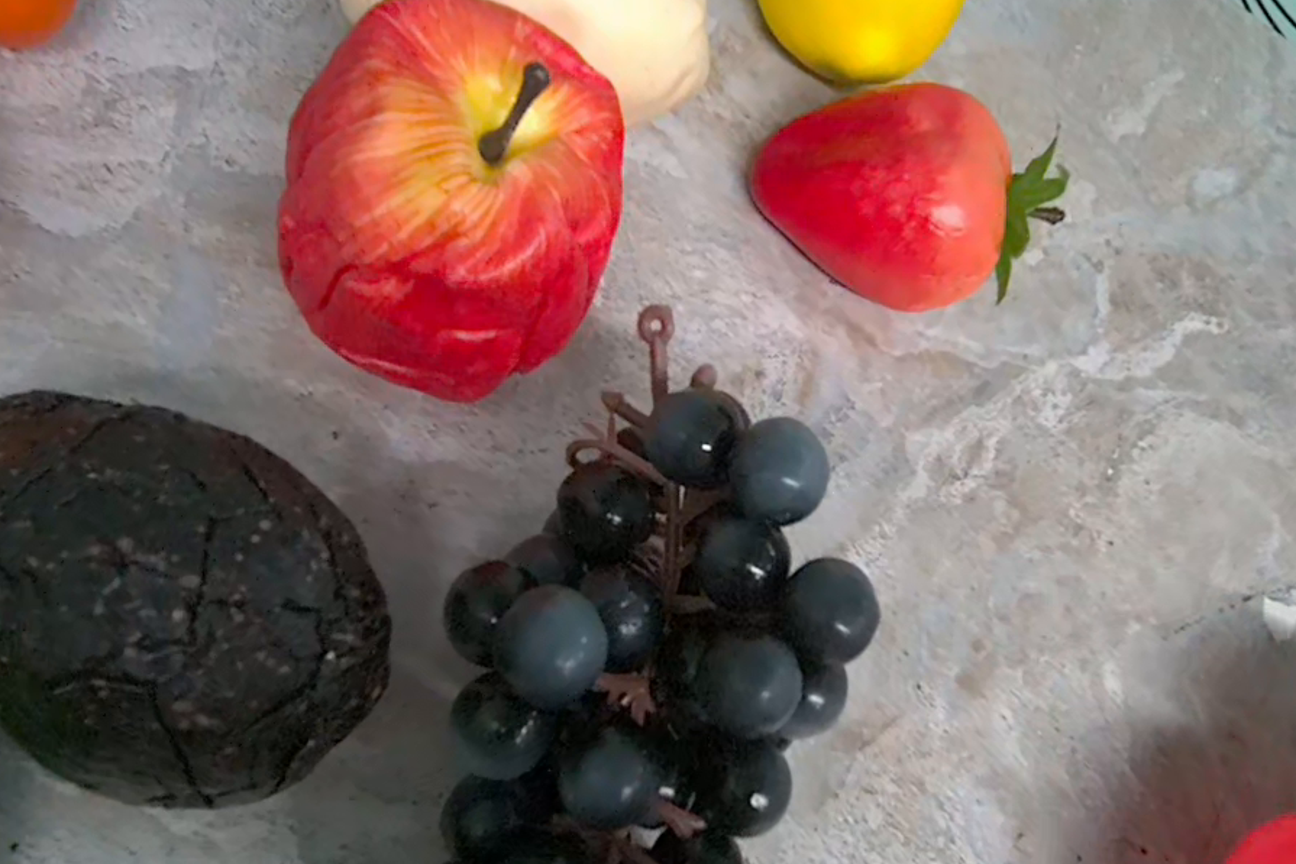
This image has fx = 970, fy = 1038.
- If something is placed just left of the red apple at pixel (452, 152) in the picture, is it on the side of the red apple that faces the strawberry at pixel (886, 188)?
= no
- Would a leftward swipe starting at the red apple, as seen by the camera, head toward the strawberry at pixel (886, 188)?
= no
